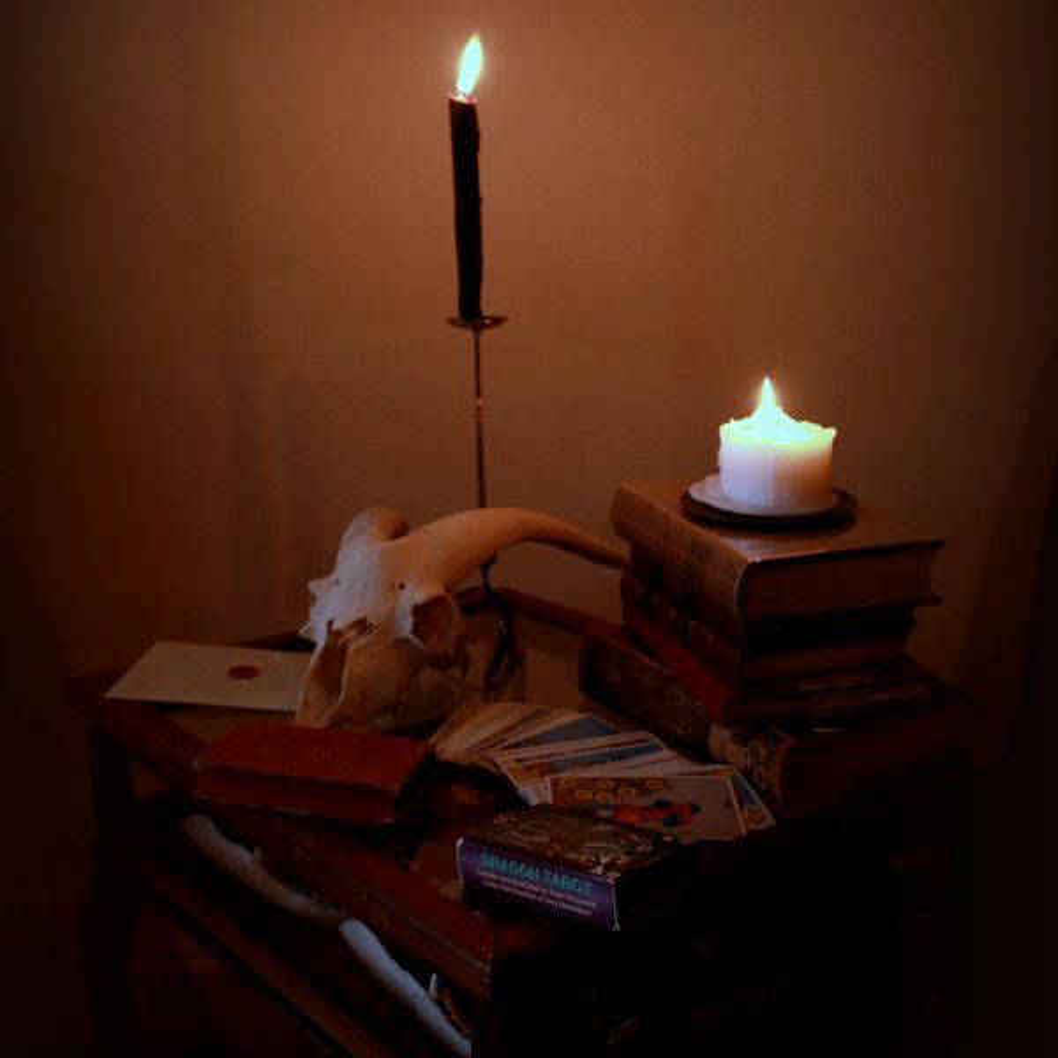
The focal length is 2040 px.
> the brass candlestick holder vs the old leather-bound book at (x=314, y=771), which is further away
the brass candlestick holder
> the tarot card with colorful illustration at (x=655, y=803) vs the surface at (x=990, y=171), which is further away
the surface at (x=990, y=171)
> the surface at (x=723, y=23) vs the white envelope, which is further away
the surface at (x=723, y=23)
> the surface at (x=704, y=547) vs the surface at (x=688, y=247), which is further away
the surface at (x=688, y=247)
